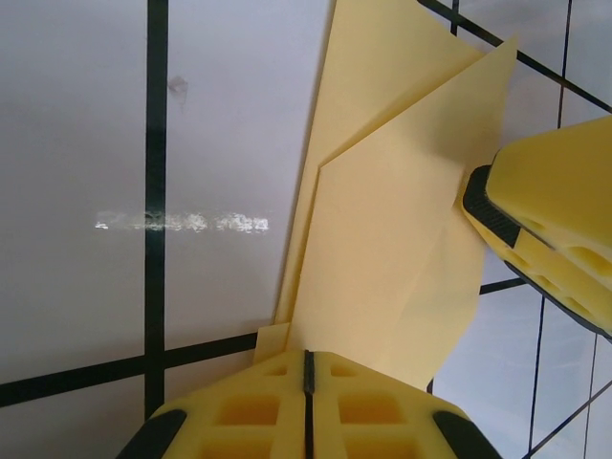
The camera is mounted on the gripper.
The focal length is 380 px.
From the camera's point of view, which is nearer: the point at (569, 148) or the point at (347, 284)? point at (569, 148)
If I'm looking through this camera, how far away is the point at (43, 276) (mm)? No need to be exact. Just the number. 65
Estimate the camera's range to the point at (522, 290). (in mm) No need to be exact. Just the number. 183
What is the distance between the camera and the point at (343, 188) (mm)? No need to be exact. Just the number. 104
Which of the point at (65, 75) or the point at (542, 283) is the shorter distance from the camera? point at (65, 75)
